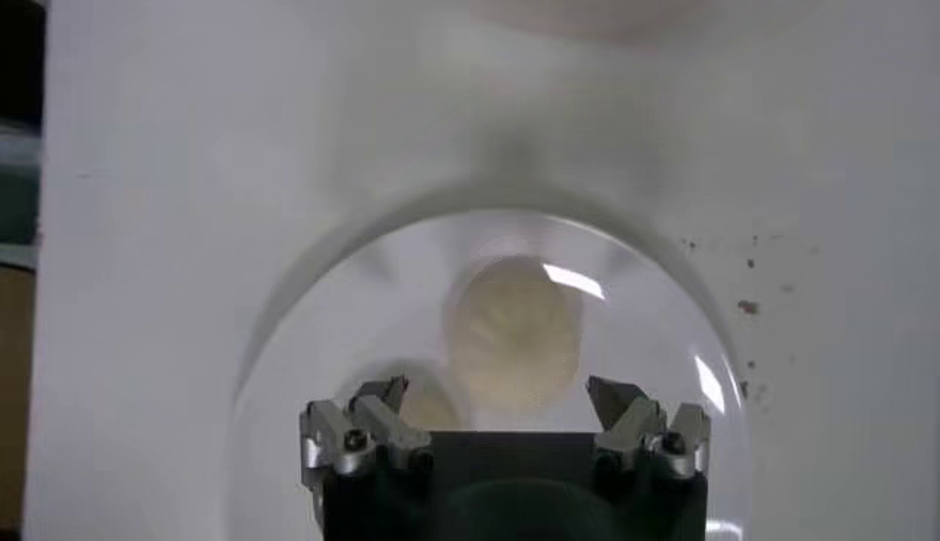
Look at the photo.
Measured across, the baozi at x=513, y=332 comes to 8.3cm.
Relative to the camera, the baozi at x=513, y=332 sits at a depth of 29.7cm.
